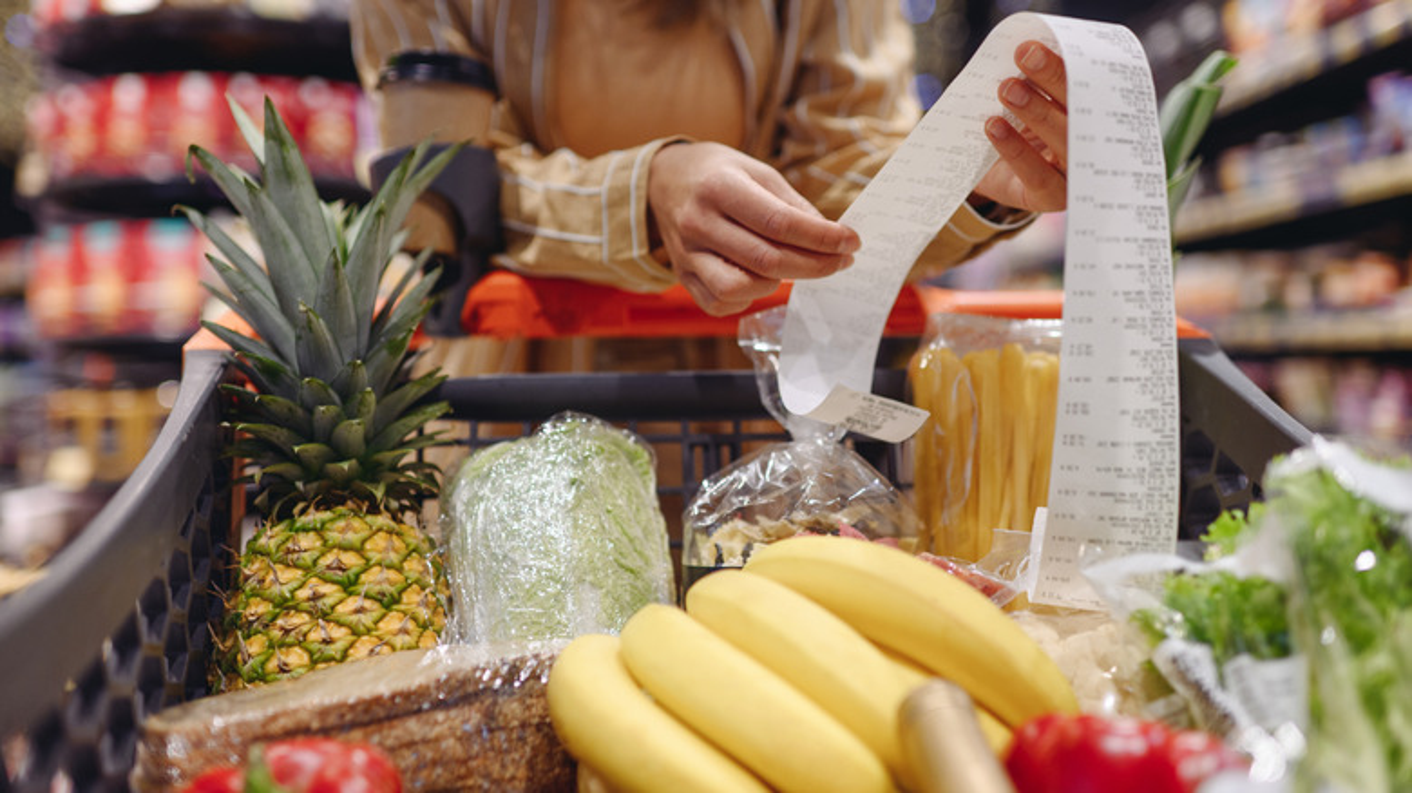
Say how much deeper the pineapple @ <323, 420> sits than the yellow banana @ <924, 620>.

Just about 20.8 cm.

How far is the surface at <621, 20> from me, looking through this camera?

That's 114.0 cm.

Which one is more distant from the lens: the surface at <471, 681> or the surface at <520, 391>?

The surface at <520, 391> is the farther one.

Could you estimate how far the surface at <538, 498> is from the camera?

Somewhere near 85.7 cm.

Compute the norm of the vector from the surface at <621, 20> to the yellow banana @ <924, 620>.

Straight line: 71.8 cm.

